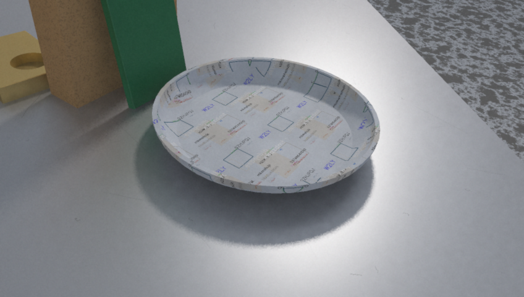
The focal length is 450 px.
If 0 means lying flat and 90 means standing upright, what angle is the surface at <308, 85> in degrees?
Around 38 deg.
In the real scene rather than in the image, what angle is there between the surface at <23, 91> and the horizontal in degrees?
Around 90 deg.
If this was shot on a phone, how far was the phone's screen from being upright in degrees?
Around 38 deg.
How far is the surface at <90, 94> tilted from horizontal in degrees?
Around 90 deg.
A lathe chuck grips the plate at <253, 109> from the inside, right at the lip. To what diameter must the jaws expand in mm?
Around 157 millimetres.
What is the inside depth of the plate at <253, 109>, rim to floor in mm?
Around 16 millimetres.
